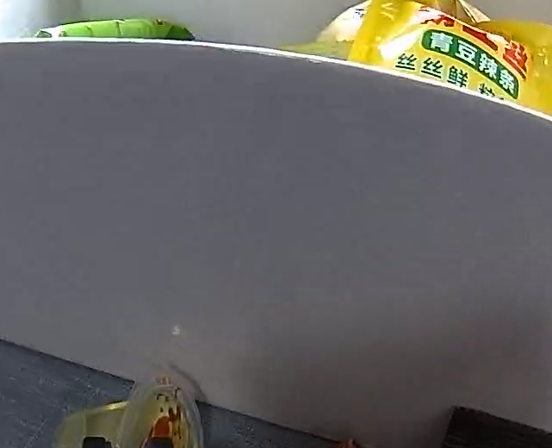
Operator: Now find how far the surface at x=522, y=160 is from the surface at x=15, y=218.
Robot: about 117 mm
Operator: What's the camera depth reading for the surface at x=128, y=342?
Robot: about 152 mm
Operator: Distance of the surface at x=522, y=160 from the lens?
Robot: about 85 mm
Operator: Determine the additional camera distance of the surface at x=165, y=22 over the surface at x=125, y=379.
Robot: about 109 mm
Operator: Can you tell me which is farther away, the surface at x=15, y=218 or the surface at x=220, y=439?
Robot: the surface at x=220, y=439
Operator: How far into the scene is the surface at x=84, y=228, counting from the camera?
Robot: about 122 mm
